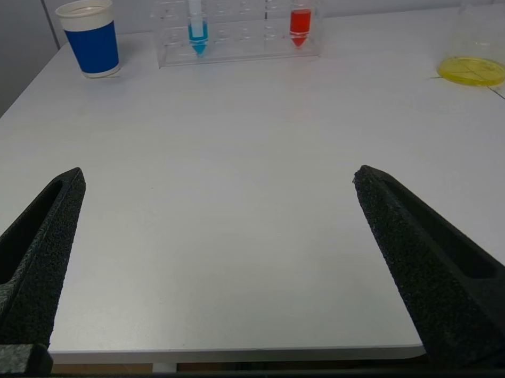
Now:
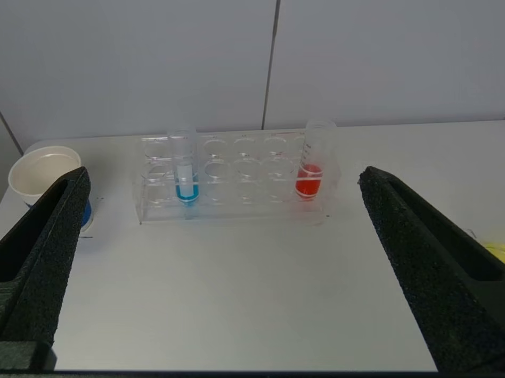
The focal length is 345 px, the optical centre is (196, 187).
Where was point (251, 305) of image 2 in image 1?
[250, 93]
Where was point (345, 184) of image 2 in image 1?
[338, 36]
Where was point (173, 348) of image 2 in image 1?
[184, 115]
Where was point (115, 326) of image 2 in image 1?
[137, 109]
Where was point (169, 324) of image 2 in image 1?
[181, 105]
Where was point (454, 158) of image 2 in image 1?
[439, 17]
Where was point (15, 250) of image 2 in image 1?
on the gripper
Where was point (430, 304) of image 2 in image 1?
on the gripper
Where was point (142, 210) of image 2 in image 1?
[161, 50]
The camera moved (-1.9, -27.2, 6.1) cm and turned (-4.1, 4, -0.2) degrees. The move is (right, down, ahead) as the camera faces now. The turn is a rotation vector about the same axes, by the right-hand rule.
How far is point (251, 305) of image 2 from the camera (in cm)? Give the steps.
Match in image 1: (250, 93)
Lens distortion: small
Corrected for the turn = (250, 93) rotated by (4.1, -4, 0.2) degrees = (227, 67)
Disparity in y = 67 - 305 = -238 px
Pixels from centre = 67 - 187 = -120 px
Depth = (focal length * move down - pixels from centre * move ahead) / disparity = (345 * (-27.2) - (-120) * 6.1) / (-238) = (-9384 - (-732)) / (-238) = -8652 / (-238) = 36.4 cm
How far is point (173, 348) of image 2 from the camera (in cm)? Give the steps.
Match in image 1: (184, 115)
Lens distortion: small
Corrected for the turn = (184, 115) rotated by (4.1, -4, 0.2) degrees = (160, 88)
Disparity in y = 88 - 348 = -260 px
Pixels from centre = 88 - 187 = -99 px
Depth = (focal length * move down - pixels from centre * move ahead) / disparity = (345 * (-27.2) - (-99) * 6.1) / (-260) = (-9384 - (-603.9)) / (-260) = -8780.1 / (-260) = 33.8 cm
